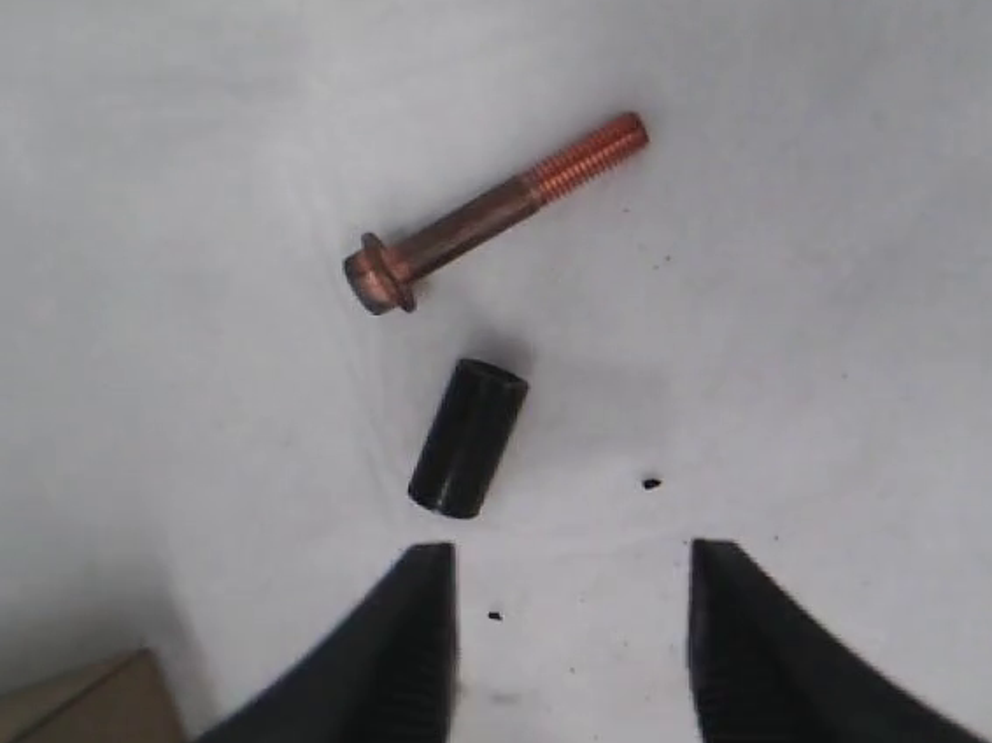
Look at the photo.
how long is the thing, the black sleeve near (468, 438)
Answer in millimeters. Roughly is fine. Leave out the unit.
37
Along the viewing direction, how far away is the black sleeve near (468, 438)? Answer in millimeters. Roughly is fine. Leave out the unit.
202
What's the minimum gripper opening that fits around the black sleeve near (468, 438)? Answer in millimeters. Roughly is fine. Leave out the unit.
18
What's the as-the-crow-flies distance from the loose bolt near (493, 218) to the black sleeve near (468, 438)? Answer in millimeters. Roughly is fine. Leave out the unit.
52
